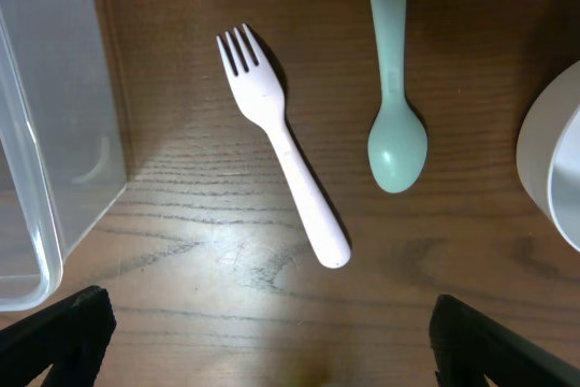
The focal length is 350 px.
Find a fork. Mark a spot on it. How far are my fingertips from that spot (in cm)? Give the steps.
Where the fingertips would meet: at (265, 320), depth ~ 9.5 cm
Fork: at (254, 82), depth ~ 18.5 cm
Ahead = object depth - fingertip depth = 18.5 - 9.5 = 9.0 cm
Right of the fingertips ~ -0.6 cm
Down from the fingertips ~ -9.3 cm
Total distance = sqrt(ahead**2 + right**2 + down**2) = sqrt(9.0**2 + (-0.6)**2 + (-9.3)**2) = 13.0 cm
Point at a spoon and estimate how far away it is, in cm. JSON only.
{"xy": [396, 143], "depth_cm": 19.6}
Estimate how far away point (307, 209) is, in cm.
21.7
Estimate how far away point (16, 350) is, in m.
0.06
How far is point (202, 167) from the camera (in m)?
0.21
